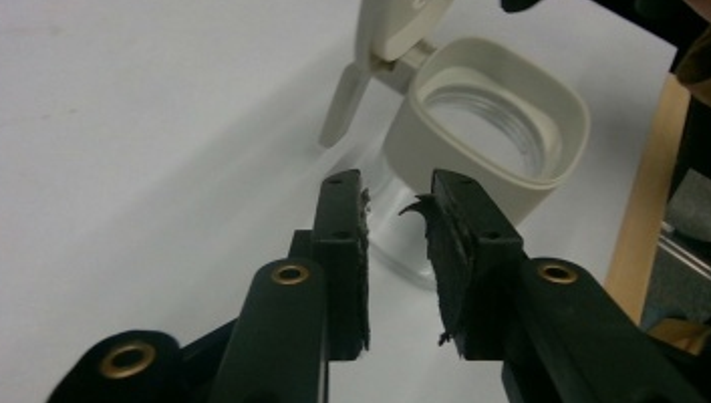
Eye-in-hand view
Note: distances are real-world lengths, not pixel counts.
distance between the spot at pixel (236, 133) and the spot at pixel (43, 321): 5.5 inches
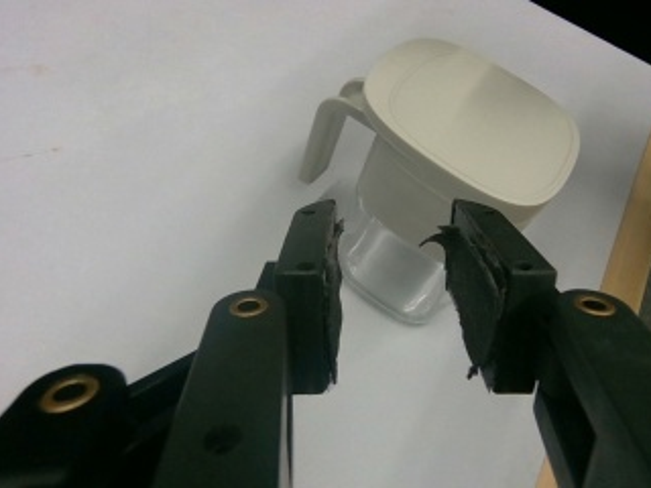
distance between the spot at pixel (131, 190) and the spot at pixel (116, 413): 8.7 inches
